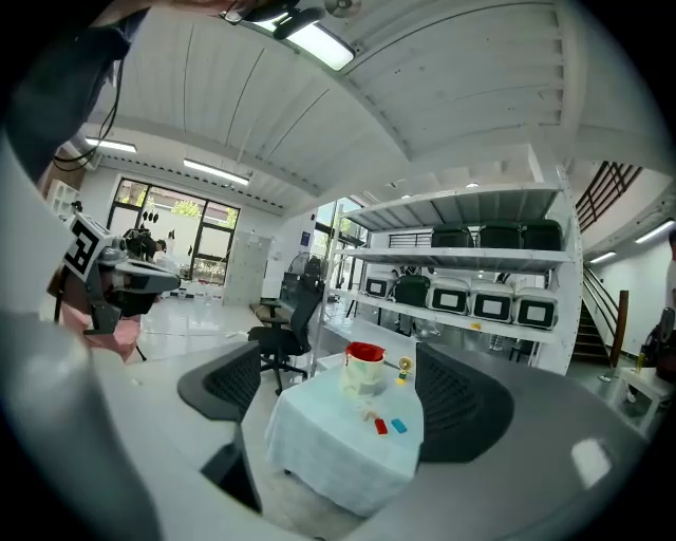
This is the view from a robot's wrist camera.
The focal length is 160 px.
Q: How much distance separates the camera from point column 266, row 178?
A: 2.77 metres
Q: How far off is point column 251, row 160 from whoever took this picture?
A: 2.08 metres
Q: is point column 239, row 179 nearer to camera compared to point column 269, row 371
A: No
Q: How far back from the lens is point column 313, row 171?
A: 2.47 metres
Q: What's the depth of point column 425, row 322 in this frame?
A: 3.20 metres
Q: Estimate depth: point column 269, row 189.
A: 3.25 metres
